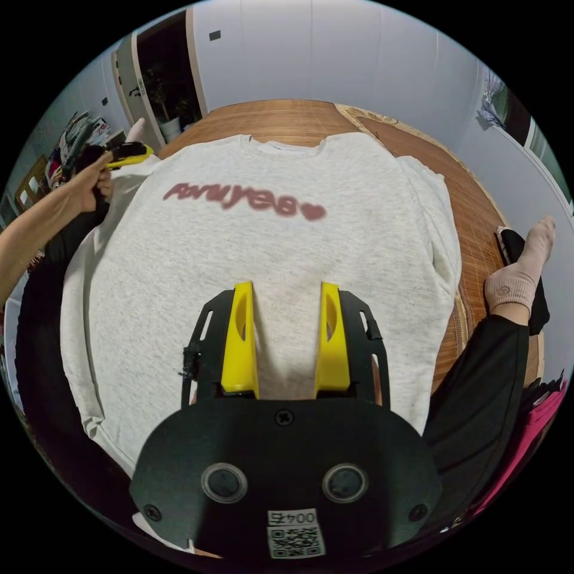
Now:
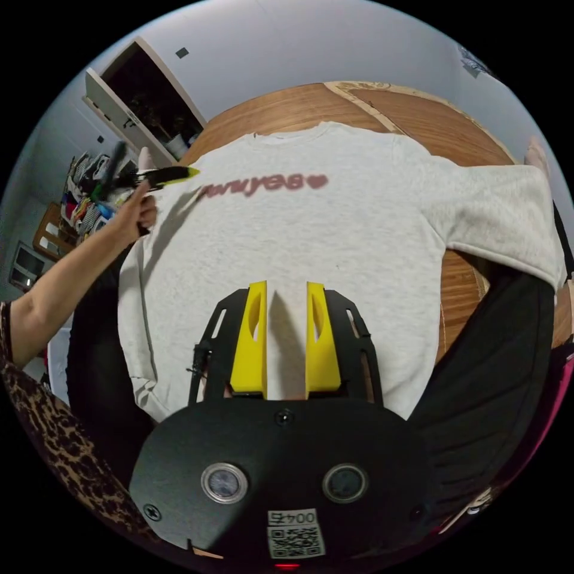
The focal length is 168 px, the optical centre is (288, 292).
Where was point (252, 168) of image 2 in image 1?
[238, 174]
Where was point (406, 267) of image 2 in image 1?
[400, 331]
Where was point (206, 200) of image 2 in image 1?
[175, 201]
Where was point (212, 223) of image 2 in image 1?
[176, 233]
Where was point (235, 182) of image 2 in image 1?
[214, 186]
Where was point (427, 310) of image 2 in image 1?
[414, 377]
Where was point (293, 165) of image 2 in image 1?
[286, 182]
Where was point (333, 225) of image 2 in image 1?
[328, 270]
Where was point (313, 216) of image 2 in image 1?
[304, 254]
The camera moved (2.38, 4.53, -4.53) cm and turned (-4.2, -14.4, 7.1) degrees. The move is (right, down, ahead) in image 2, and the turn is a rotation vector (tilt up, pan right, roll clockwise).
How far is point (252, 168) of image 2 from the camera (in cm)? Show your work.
Same point in image 1: (238, 174)
Lens distortion: too large to triangulate
Estimated depth ≈ 30.1 cm
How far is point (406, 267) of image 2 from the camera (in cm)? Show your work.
Same point in image 1: (400, 331)
Lens distortion: too large to triangulate
Estimated depth ≈ 17.2 cm
